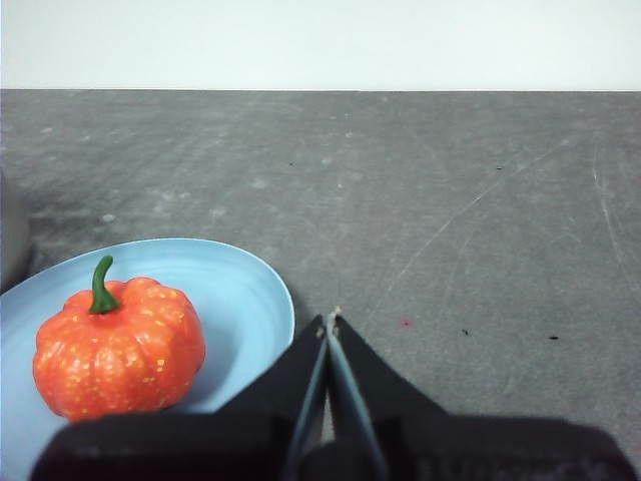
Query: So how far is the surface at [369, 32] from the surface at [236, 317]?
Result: 21.6 in
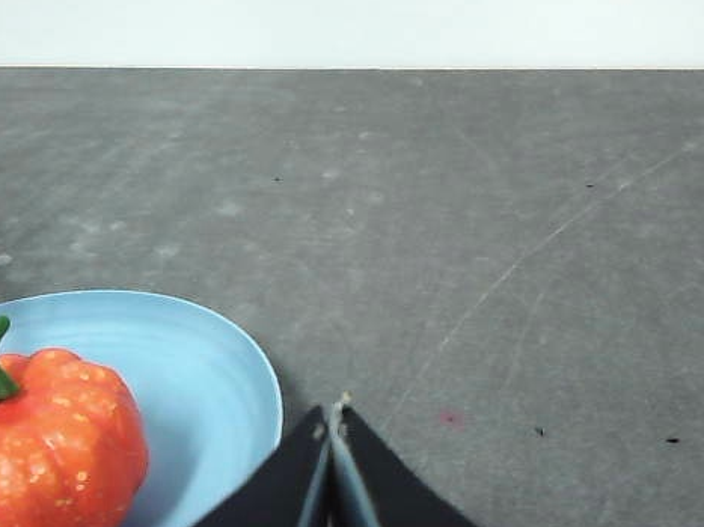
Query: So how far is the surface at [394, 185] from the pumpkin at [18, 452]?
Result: 13.4 in
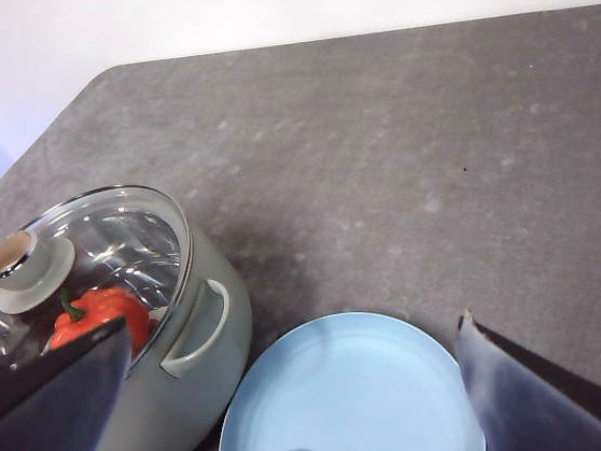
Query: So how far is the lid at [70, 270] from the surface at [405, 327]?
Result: 10.3 in
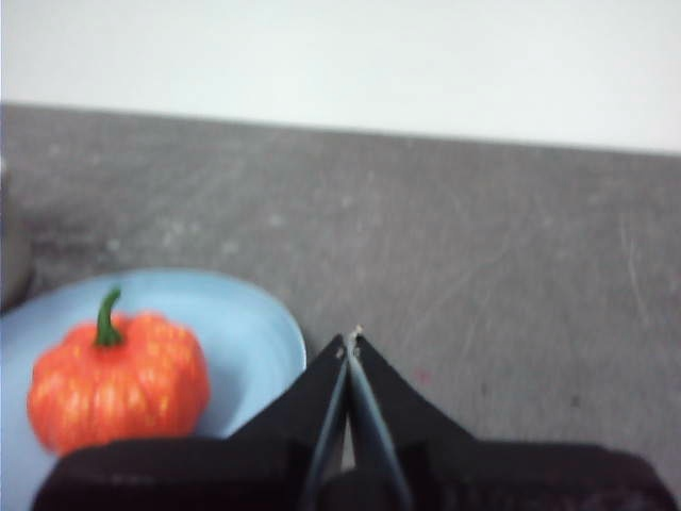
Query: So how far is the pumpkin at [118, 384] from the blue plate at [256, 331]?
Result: 4.5 in
